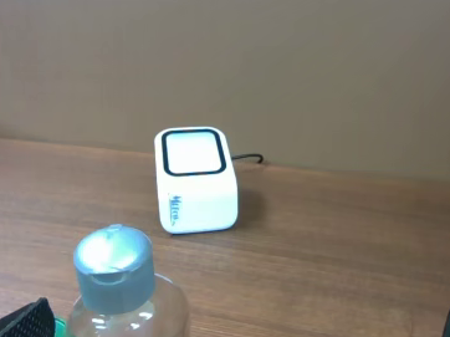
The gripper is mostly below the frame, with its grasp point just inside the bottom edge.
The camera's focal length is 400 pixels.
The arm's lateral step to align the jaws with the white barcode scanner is 63 mm to the left.
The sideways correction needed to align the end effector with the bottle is 52 mm to the left.
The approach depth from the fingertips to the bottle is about 54 mm.
